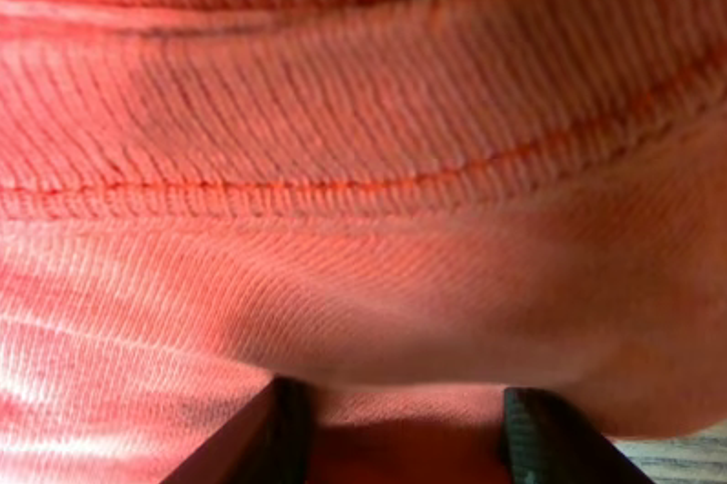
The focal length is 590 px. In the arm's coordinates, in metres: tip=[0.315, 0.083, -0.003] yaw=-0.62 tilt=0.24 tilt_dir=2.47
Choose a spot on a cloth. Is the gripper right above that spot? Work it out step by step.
Cloth: pixel (419, 137)
Where the gripper would land: (406, 410)
Offset right in the picture: about 0.005 m
Offset up in the picture: about 0.050 m
Picture right, in the arm's axes = (cos(yaw), sin(yaw)) = (cos(-0.62), sin(-0.62)) = (0.814, -0.581)
Picture up, in the arm's axes = (-sin(yaw), cos(yaw)) = (0.581, 0.814)
Move = offset right * picture right + offset up * picture up = 0.005 * (0.814, -0.581) + 0.050 * (0.581, 0.814) = (0.033, 0.038) m
Target = tip + move = (0.315, 0.083) + (0.033, 0.038) = (0.348, 0.121) m
Distance to move = sqrt(0.033^2 + 0.038^2) = 0.050 m
Lined up (within 0.02 m)? 0.050 >= 0.02, so no
